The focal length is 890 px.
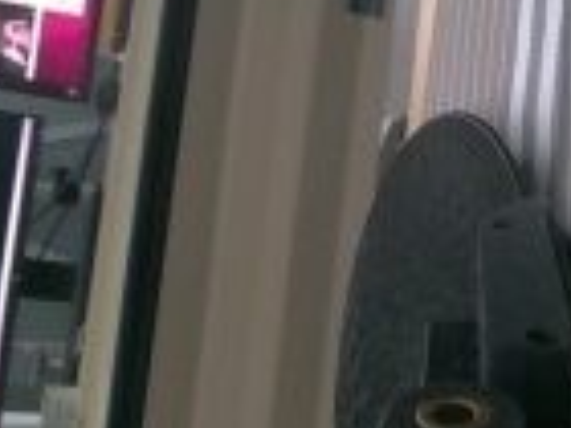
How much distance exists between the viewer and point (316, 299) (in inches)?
56.88

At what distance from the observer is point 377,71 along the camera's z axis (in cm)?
149.2

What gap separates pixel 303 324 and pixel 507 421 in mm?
1381

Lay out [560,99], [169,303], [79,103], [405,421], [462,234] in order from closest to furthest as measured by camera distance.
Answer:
1. [405,421]
2. [560,99]
3. [462,234]
4. [169,303]
5. [79,103]

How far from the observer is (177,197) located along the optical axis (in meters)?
1.412

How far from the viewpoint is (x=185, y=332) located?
1.399m

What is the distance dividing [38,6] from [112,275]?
0.687 m

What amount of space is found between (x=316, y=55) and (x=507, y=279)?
1409mm

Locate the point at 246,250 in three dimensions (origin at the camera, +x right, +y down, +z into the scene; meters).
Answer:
(-0.053, 0.058, 1.427)

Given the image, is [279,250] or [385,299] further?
[279,250]

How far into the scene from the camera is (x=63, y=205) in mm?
2004

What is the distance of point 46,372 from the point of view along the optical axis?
1.873 metres

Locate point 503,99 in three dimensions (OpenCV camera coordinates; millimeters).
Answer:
(86, -45, 341)

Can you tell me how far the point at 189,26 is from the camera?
1.143 m

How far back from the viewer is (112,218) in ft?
4.359

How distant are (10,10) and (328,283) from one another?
30.16 inches

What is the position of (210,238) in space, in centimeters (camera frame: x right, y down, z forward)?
(-10.8, 3.8, 141.6)

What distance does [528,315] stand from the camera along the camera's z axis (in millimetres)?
80

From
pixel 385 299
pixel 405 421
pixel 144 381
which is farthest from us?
pixel 144 381

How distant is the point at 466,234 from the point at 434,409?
0.257 metres

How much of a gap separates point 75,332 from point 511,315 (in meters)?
1.620

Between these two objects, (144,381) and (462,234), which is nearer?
(462,234)

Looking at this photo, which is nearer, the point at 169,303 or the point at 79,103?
the point at 169,303
